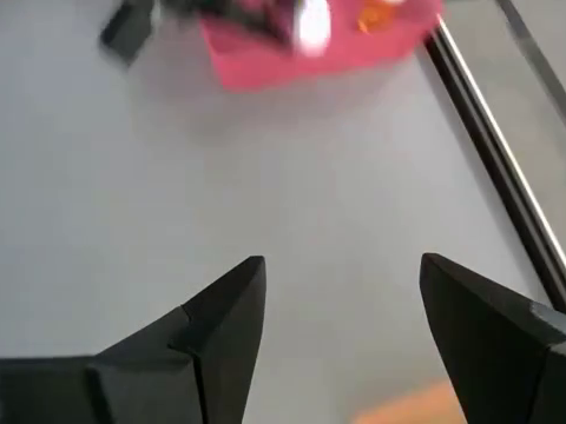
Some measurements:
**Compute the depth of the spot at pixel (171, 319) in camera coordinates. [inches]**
2.8 in from the camera.

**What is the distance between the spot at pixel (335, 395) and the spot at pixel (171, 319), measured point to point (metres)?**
Roughly 0.320 m in a straight line.

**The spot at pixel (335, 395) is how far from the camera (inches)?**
Estimated at 13.7 in.

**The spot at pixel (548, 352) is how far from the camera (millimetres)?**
Roughly 57 mm.

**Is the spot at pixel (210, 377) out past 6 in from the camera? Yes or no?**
no

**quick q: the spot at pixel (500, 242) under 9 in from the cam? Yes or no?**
no

